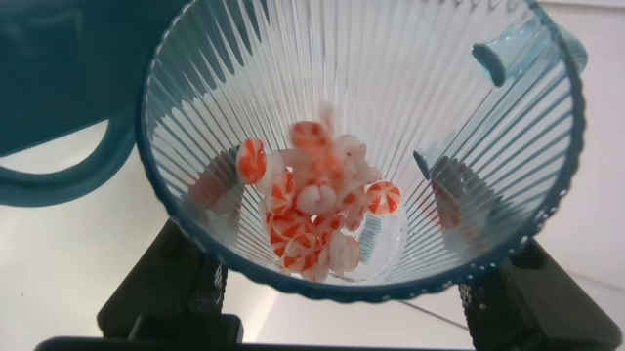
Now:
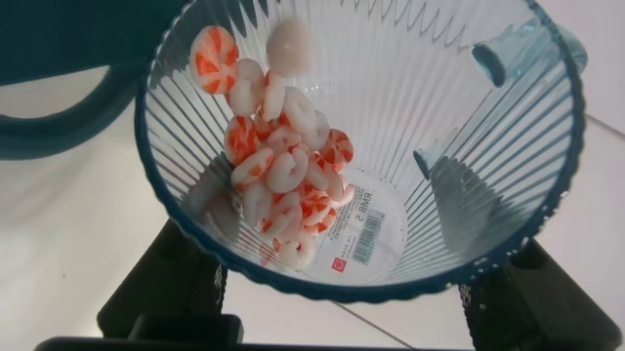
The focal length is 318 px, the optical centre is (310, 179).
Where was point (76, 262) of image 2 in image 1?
hidden
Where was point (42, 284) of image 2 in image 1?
hidden
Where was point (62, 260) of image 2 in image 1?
hidden
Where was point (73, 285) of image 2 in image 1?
hidden
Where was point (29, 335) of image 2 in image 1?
out of view
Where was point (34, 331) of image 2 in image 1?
out of view
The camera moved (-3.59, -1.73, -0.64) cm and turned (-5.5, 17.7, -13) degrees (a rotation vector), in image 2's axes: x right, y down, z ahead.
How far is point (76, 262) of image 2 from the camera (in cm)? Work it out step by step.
Same point in image 1: hidden, so can't triangulate
Estimated depth: about 28.4 cm
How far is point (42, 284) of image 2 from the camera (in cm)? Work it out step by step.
Same point in image 1: hidden, so can't triangulate
Estimated depth: about 25.6 cm
